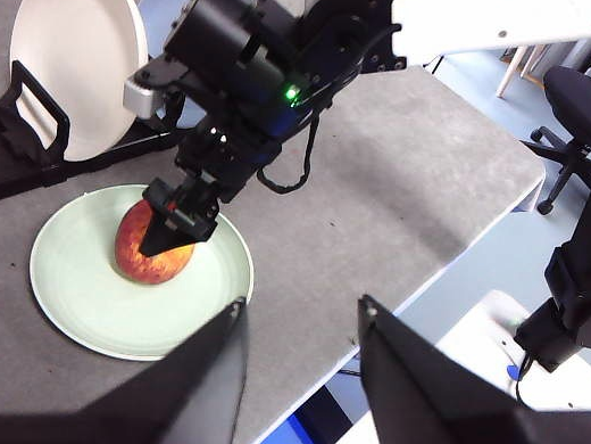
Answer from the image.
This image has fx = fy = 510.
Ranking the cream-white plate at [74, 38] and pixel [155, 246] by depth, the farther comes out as the cream-white plate at [74, 38].
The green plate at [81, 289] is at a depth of 470 mm.
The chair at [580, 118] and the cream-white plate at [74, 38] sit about 2055 mm from each other.
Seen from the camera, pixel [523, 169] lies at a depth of 901 mm.
